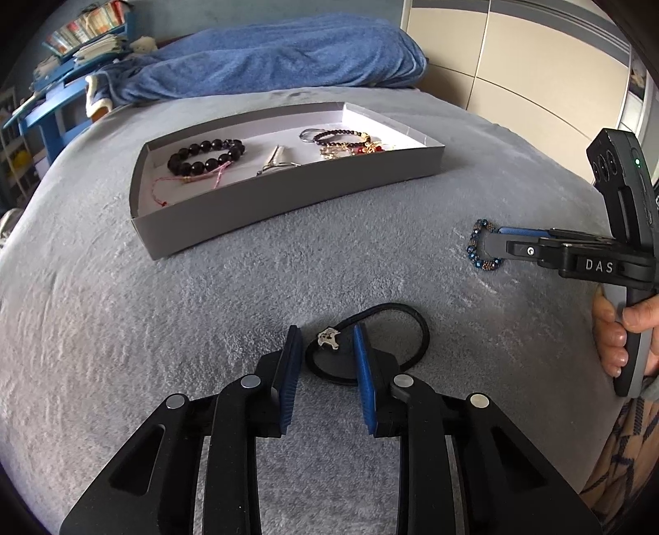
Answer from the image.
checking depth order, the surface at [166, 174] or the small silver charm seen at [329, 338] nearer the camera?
small silver charm seen at [329, 338]
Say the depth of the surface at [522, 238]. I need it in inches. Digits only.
5.5
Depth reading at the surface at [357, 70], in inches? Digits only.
28.7
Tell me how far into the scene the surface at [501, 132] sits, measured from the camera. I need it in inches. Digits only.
20.5
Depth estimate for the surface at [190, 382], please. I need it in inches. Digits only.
3.8
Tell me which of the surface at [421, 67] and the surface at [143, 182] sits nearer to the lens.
surface at [143, 182]
